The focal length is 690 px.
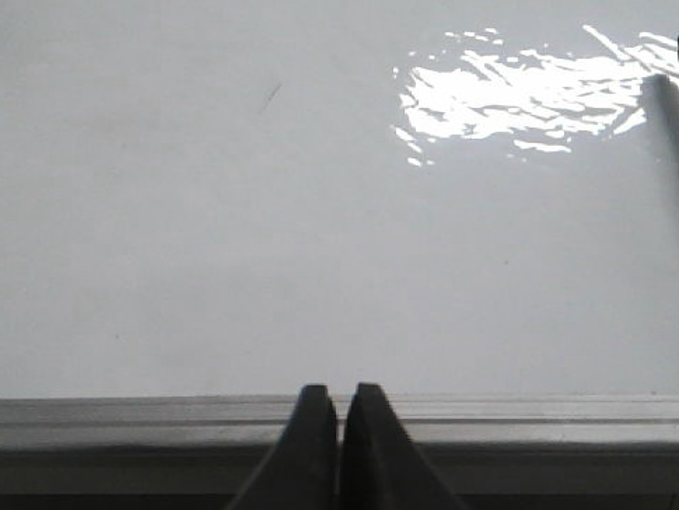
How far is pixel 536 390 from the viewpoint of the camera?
0.868 ft

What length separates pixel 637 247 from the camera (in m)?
0.272

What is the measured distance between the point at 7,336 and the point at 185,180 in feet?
0.309

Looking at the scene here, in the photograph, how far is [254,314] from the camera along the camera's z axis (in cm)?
27.7

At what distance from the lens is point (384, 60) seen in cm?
29.6

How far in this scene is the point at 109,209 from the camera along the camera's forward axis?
0.290 m

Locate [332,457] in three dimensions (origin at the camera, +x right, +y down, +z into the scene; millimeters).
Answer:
(-1, 27, 92)

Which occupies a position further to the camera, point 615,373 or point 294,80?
point 294,80

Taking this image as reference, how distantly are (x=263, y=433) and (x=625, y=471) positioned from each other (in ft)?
0.456

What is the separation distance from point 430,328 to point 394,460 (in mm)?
186

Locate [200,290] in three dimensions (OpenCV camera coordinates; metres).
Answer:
(-0.056, 0.014, 0.281)

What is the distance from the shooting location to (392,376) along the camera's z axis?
0.883 feet

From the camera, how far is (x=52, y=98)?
30.0 centimetres

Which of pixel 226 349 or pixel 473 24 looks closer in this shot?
pixel 226 349

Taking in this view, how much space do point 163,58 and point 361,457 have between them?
25.3cm

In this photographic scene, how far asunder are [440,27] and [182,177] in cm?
12.8

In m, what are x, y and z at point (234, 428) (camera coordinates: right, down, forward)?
(-0.040, 0.066, 0.266)

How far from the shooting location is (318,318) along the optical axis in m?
0.275

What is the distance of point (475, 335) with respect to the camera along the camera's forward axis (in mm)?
270

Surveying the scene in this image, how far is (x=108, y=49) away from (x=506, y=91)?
0.570 feet
